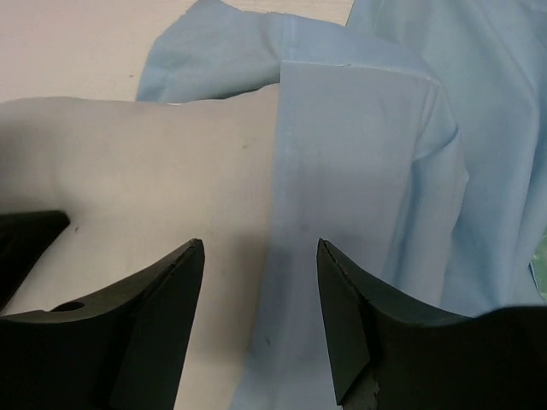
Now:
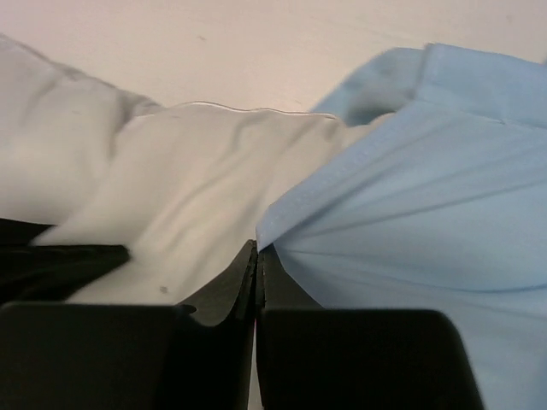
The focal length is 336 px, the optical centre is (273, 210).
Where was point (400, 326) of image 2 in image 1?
on the gripper
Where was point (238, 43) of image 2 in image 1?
[38, 22]
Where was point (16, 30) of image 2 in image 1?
out of view
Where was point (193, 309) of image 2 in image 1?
on the gripper
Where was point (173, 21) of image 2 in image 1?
out of view
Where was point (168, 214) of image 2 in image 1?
out of view
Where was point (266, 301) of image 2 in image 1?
on the gripper
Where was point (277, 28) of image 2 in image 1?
out of view
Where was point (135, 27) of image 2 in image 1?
out of view
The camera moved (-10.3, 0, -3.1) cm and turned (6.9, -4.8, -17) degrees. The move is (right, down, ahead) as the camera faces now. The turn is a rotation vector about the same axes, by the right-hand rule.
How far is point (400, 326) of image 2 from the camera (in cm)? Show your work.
In image 1: it moves with the camera, so can't triangulate
Depth ≈ 3.3 cm
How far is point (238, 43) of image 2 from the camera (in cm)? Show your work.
In image 1: (38, 22)
Lens distortion: small
With the camera's turn undone = (38, 22) rotated by (-6.9, 4.8, 17) degrees = (142, 30)
Disparity in x = 142 - 238 = -96 px
Pixels from centre = 142 - 273 = -131 px
Depth = (focal length · move right - pixels from centre · move ahead) / disparity = (336 · (-10.3) - (-131) · (-3.1)) / (-96) = (-3460.8 - 406.1) / (-96) = -3866.9 / (-96) = 40.3 cm
